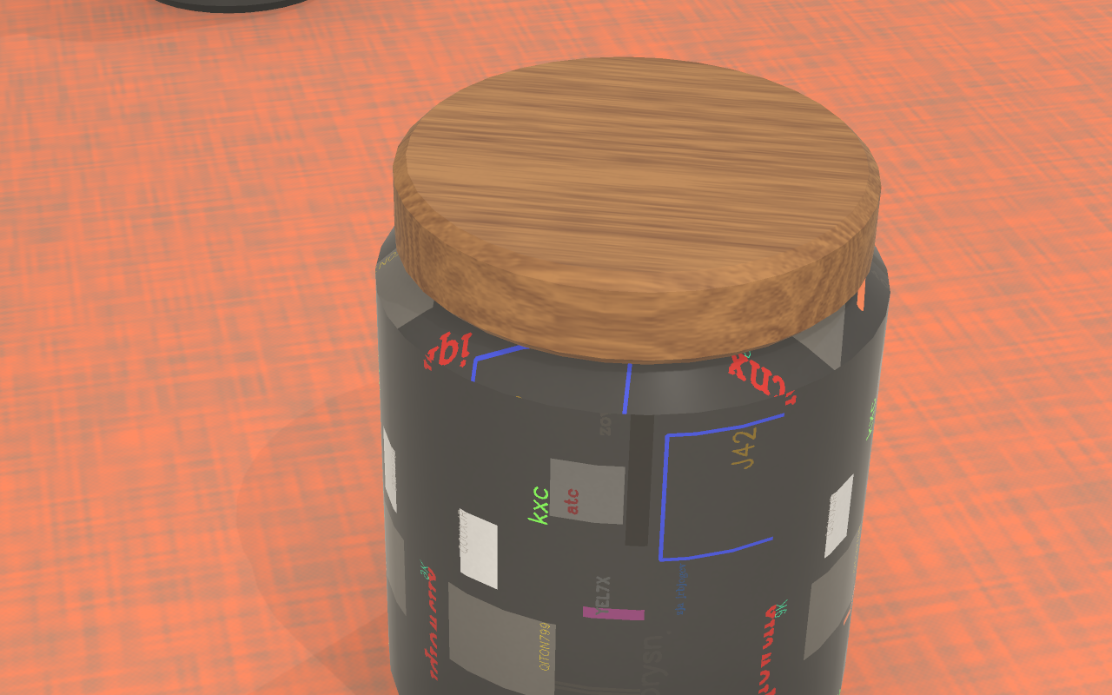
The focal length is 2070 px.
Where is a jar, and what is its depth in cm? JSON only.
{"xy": [627, 384], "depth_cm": 28.8}
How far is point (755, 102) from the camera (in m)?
0.325
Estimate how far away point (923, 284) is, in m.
0.478
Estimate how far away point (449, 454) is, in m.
0.305
